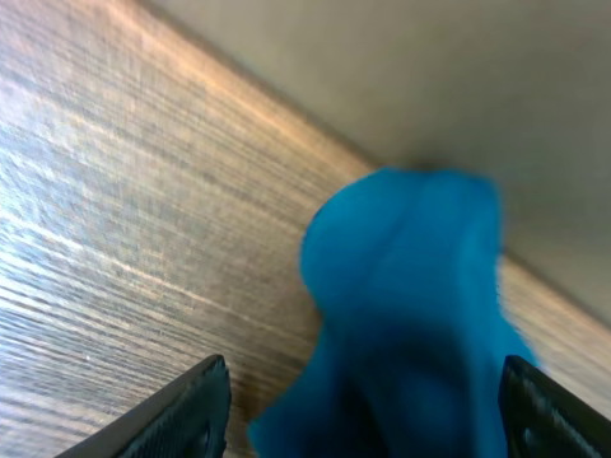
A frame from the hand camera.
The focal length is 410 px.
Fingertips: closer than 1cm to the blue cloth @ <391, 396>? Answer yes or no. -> no
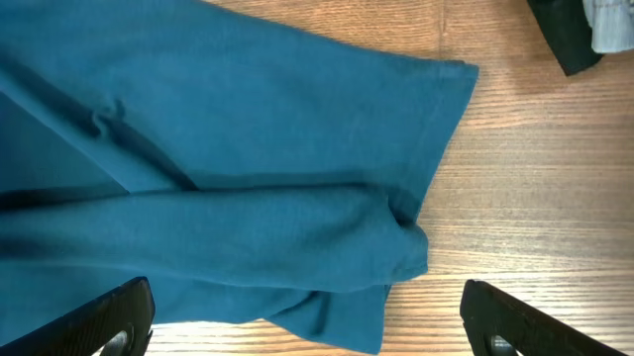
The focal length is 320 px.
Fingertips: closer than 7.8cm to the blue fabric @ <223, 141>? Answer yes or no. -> no
